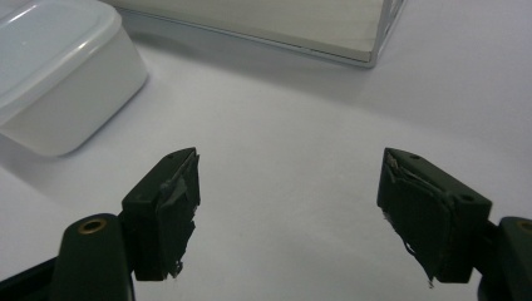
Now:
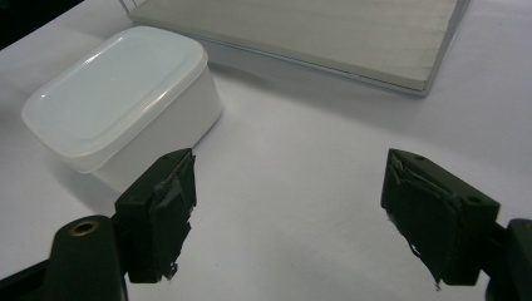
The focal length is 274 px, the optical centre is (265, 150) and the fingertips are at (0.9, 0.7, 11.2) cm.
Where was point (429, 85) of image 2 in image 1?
[375, 57]
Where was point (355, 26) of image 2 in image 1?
out of view
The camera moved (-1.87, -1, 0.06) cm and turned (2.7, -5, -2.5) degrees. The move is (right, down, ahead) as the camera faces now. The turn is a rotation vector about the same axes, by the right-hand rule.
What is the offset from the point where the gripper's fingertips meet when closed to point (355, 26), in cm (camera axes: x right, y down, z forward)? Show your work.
Match in image 1: out of view, so can't triangulate
Depth by eye ≈ 26.3 cm
Right of the camera = (x − centre x) × depth ÷ focal length = (355 − 265) × 26.3 ÷ 274 = 8.6 cm
Down from the camera = (y − centre y) × depth ÷ focal length = (26 − 150) × 26.3 ÷ 274 = -11.9 cm
Offset = (right, down, depth) − fingertips = (8.6, -11.9, 26.3) − (0.9, 0.7, 11.2) = (7.7, -12.6, 15.1) cm
Between the fingers? no
